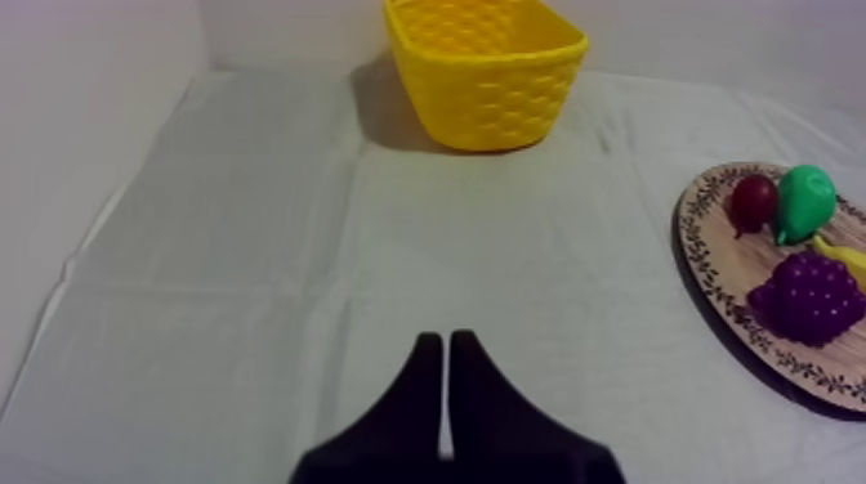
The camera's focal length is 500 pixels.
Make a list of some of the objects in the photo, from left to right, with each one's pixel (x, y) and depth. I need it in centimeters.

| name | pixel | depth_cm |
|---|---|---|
| yellow plastic basket | [481, 75] | 42.3 |
| round wooden plate | [724, 268] | 37.6 |
| red toy fruit | [754, 200] | 39.9 |
| green toy pear | [807, 195] | 38.3 |
| purple toy grapes | [811, 299] | 29.9 |
| yellow toy banana | [855, 260] | 34.5 |

